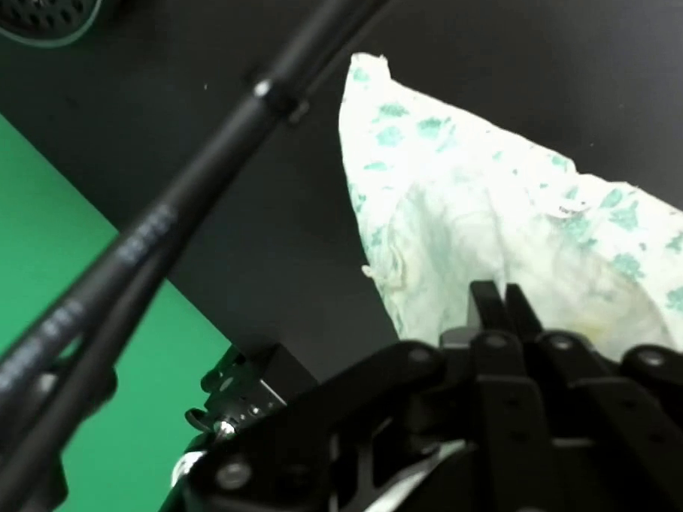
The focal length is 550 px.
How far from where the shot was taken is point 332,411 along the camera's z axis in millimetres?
101

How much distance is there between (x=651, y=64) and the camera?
228 mm

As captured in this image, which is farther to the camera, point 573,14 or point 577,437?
point 573,14

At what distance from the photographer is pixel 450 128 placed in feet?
0.821

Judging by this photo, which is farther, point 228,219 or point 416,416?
point 228,219

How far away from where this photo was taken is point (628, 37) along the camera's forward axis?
226mm

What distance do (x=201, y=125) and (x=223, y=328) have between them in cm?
15.3

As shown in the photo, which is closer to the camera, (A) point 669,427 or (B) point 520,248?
(A) point 669,427

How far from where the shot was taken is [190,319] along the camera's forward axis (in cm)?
42.3

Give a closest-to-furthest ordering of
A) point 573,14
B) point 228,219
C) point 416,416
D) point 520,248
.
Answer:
point 416,416
point 520,248
point 573,14
point 228,219

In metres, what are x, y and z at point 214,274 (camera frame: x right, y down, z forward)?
(-0.083, 0.012, 0.378)

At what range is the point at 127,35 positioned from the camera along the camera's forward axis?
0.299 m

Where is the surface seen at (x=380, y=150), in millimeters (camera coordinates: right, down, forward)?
(18, -49, 256)

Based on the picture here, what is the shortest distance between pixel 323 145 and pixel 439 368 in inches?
7.96

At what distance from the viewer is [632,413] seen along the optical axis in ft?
0.296

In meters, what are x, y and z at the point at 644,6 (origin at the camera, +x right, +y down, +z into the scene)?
(0.125, -0.104, 0.218)

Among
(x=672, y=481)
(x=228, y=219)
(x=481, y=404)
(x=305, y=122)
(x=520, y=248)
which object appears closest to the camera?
(x=672, y=481)

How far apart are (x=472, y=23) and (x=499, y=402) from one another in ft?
0.653

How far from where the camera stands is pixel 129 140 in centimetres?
33.8

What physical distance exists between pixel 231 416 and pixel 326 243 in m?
0.153

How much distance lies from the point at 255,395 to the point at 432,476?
313 mm

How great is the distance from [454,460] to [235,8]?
249 millimetres

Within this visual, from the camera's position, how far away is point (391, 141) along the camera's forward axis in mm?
256
